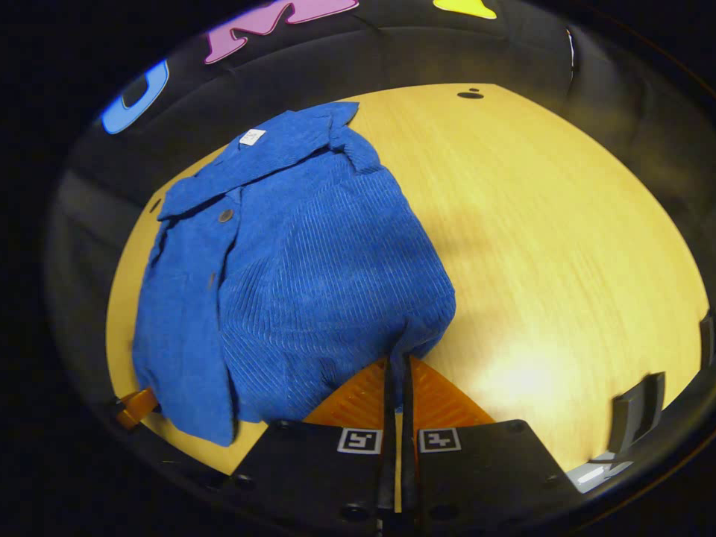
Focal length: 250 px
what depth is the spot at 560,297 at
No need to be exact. That's 14 centimeters.
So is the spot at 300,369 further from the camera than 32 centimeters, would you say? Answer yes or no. No
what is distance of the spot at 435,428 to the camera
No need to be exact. 7 centimeters, roughly.
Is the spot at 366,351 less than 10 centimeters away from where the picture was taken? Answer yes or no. No
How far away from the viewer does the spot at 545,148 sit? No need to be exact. That's 21 centimeters.
